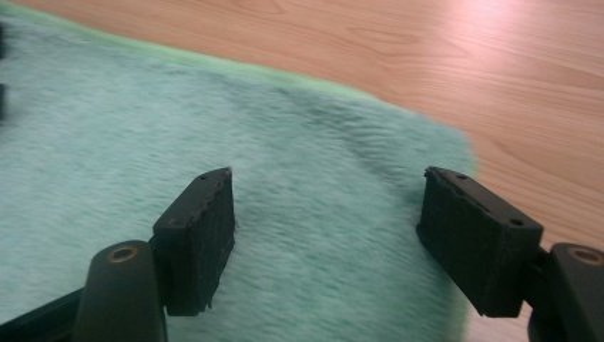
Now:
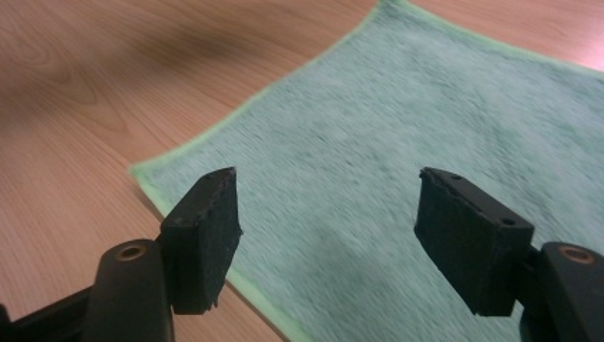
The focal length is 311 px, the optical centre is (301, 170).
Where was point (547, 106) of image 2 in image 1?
[208, 162]
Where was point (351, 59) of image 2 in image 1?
out of view
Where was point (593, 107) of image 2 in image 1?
[276, 147]
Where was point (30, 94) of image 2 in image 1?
out of view
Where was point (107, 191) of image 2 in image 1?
out of view
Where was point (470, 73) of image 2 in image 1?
[114, 119]
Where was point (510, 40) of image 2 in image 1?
[202, 37]
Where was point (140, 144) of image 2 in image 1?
out of view
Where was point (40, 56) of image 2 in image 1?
out of view
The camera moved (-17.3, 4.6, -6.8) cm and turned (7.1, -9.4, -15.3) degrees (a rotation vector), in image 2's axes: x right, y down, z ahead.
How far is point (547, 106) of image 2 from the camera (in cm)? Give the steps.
Match in image 1: (208, 162)
Lens distortion: small
Without the rotation = (208, 162) rotated by (-7.1, 9.4, 15.3) degrees = (261, 183)
Parallax in x = 261 − 547 = -286 px
Pixels from centre = 261 − 301 = -40 px
Depth = (focal length × move right − pixels from centre × move ahead) / parallax = (311 × (-17.3) − (-40) × (-6.8)) / (-286) = (-5380.3 − 272) / (-286) = -5652.3 / (-286) = 19.8 cm
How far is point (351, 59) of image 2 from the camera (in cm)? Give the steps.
Match in image 1: out of view, so can't triangulate
Depth ≈ 23.1 cm
